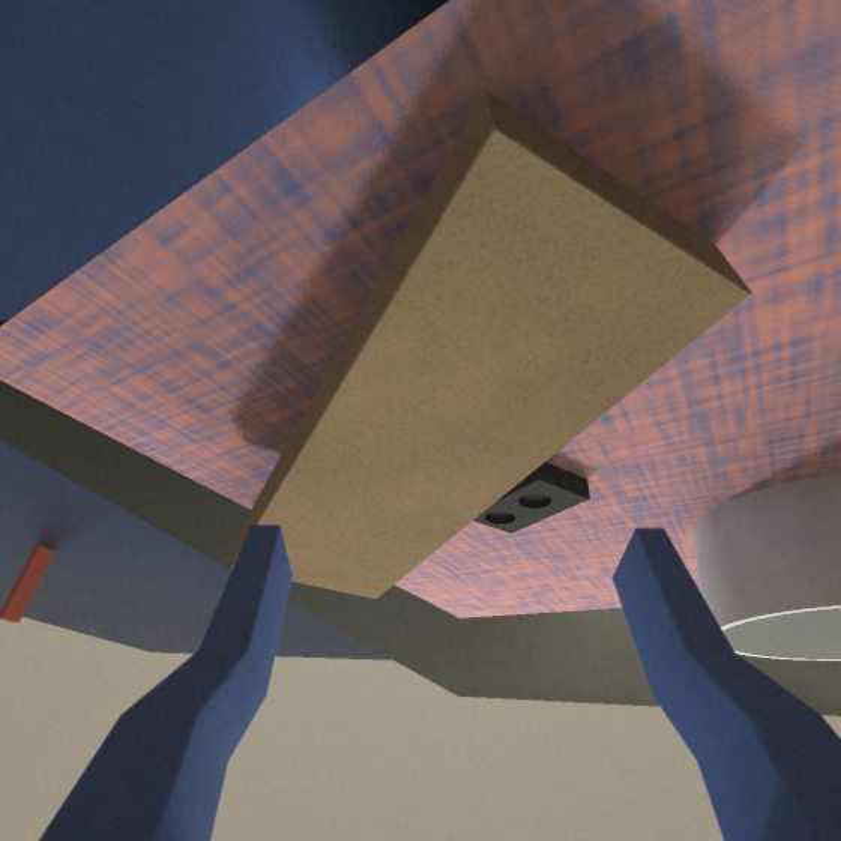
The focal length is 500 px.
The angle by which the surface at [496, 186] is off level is 8°.
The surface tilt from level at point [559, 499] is 1°.
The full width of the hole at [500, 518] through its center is 1.9 cm.
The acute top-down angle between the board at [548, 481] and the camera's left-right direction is 59°.
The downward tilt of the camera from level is 34°.
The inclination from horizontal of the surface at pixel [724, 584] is 85°.
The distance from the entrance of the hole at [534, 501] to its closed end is 0.4 cm.
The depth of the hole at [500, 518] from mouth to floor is 0.5 cm.
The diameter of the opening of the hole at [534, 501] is 1.9 cm.
